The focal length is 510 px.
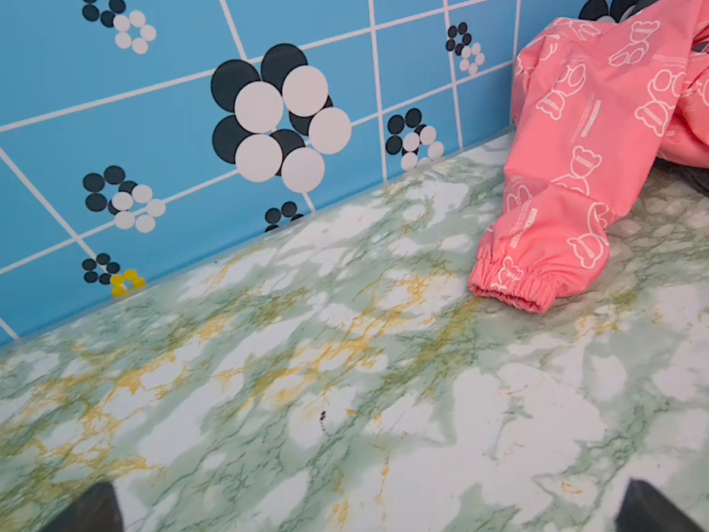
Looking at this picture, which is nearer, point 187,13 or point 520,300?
point 520,300

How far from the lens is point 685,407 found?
13.68 inches

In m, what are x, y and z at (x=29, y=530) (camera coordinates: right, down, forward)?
(-0.235, 0.178, 0.391)

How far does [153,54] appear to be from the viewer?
506 mm

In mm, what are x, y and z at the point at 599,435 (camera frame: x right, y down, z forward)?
(165, 104, 347)

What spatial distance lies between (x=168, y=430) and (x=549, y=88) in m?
0.50

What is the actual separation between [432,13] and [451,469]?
48.3 centimetres

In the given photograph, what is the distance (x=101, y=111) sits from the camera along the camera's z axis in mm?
514

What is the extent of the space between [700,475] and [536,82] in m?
0.40

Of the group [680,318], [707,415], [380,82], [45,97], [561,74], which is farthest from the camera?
[380,82]

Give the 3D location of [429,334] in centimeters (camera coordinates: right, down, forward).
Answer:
(6.7, 5.2, 44.3)

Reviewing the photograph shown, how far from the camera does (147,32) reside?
1.621ft

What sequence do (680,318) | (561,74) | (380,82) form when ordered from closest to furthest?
(680,318) → (561,74) → (380,82)

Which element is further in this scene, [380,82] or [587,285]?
[380,82]

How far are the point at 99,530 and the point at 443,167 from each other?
1.934 feet

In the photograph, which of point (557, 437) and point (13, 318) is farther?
point (13, 318)

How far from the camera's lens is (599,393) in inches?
14.48

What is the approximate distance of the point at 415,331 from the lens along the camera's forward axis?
1.472 feet

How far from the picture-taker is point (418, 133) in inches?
26.28

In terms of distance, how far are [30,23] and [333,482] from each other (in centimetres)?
45.8

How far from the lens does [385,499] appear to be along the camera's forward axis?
0.35m

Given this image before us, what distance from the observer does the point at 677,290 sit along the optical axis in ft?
1.36

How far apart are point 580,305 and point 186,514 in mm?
339
